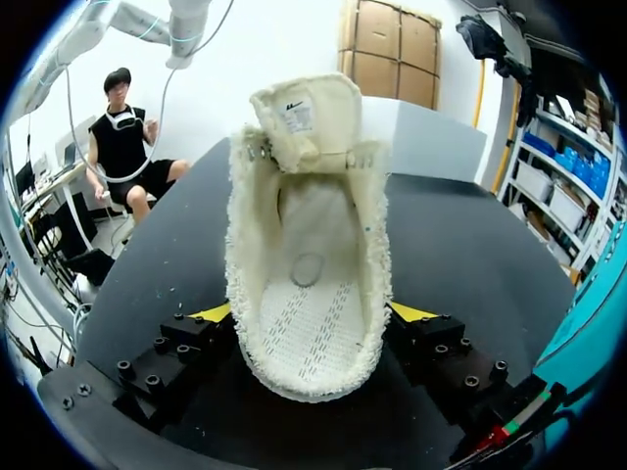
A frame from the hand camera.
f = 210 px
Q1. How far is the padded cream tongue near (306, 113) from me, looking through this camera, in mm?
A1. 152 millimeters

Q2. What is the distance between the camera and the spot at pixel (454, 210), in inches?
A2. 10.6 inches

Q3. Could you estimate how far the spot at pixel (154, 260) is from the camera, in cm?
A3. 14.7 centimeters

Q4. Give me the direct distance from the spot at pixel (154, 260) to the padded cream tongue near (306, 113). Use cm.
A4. 18.9 centimeters

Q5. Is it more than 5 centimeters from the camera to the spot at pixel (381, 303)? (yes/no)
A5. yes

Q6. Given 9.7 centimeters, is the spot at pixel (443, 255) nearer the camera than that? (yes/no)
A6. no

